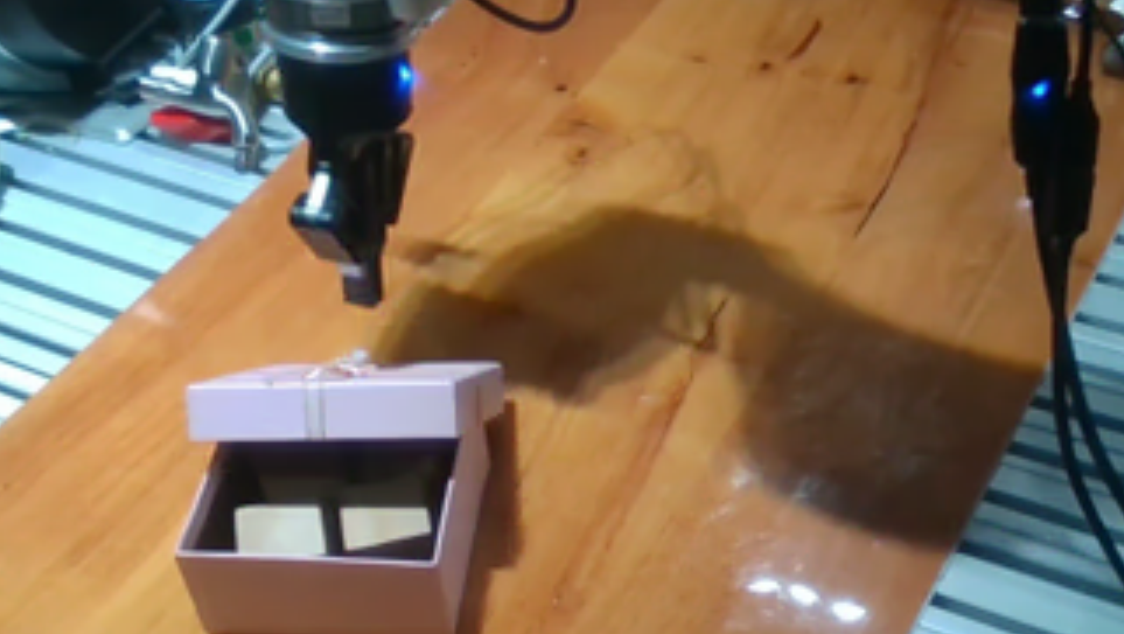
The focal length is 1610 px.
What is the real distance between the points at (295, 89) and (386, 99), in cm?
5.1
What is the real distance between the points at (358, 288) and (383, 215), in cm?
4.8
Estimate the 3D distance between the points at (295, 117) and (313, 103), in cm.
1.9
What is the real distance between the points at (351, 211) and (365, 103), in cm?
8.3
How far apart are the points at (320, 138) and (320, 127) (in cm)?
0.6
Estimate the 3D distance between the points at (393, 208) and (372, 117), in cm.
10.2
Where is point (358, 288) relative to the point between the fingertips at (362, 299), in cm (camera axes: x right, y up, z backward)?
0.3, 0.3, 2.5
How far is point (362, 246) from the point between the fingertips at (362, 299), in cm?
5.4
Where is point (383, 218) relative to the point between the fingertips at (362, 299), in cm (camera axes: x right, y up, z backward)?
1.8, 4.6, 2.6
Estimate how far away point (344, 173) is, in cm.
92.9
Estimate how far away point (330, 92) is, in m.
0.897
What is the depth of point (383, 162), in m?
0.965
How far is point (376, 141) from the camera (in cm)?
96.1
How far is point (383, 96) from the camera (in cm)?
90.7
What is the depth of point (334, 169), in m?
0.921
